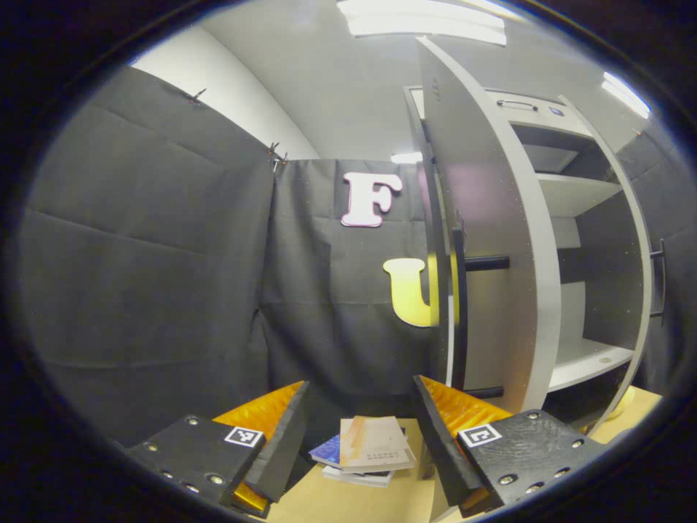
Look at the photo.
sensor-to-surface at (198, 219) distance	65.6 centimeters
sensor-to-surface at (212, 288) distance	67.5 centimeters
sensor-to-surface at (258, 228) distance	95.7 centimeters
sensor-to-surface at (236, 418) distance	8.3 centimeters
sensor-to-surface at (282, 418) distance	9.0 centimeters
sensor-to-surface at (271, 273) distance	93.0 centimeters
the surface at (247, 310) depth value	80.8 centimeters
